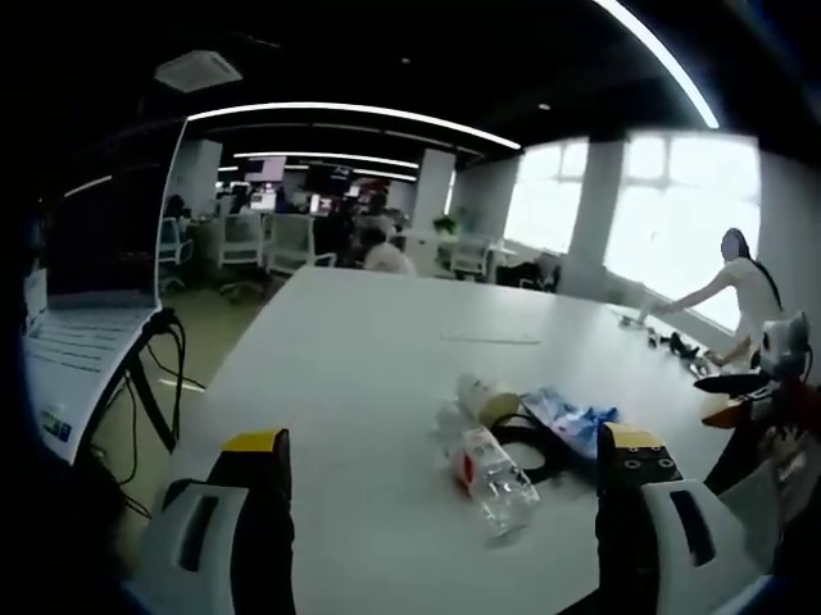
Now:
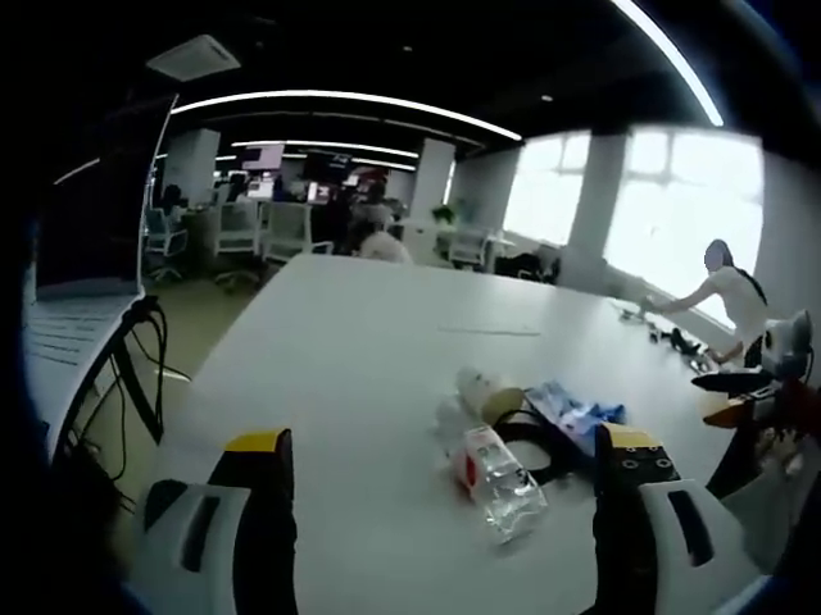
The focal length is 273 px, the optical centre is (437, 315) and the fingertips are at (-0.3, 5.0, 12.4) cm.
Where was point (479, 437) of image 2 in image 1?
[476, 438]
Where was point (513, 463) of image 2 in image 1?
[507, 460]
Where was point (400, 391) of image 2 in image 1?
[403, 397]
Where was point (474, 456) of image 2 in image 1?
[471, 455]
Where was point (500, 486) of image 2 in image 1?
[496, 482]
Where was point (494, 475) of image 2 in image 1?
[489, 473]
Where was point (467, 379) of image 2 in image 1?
[466, 386]
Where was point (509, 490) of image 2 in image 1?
[503, 485]
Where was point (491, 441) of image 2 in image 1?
[487, 441]
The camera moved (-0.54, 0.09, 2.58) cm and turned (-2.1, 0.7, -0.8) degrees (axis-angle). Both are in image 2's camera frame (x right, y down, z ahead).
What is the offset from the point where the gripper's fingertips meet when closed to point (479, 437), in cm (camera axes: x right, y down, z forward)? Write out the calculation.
In image 1: (476, 438)
Lens distortion: too large to triangulate
Depth by eye ≈ 25.5 cm
Right of the camera ≈ 4.2 cm
Down from the camera ≈ 12.4 cm
Offset = (right, down, depth) − fingertips = (4.2, 12.4, 25.5) − (-0.3, 5.0, 12.4) = (4.5, 7.4, 13.1) cm
Between the fingers? no
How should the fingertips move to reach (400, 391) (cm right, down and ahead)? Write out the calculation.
In image 1: (403, 397)
Lens distortion: small
With the camera's turn undone = (403, 397) rotated by (2.1, -0.7, 0.8) degrees = (399, 386)
Parallax in y = 386 − 391 = -5 px, too small to triangulate
Depth by eye ≈ 38.3 cm
Right of the camera ≈ -5.3 cm
Down from the camera ≈ 11.0 cm
Offset = (right, down, depth) − fingertips = (-5.3, 11.0, 38.3) − (-0.3, 5.0, 12.4) = (-5.0, 6.0, 25.9) cm
Between the fingers? no
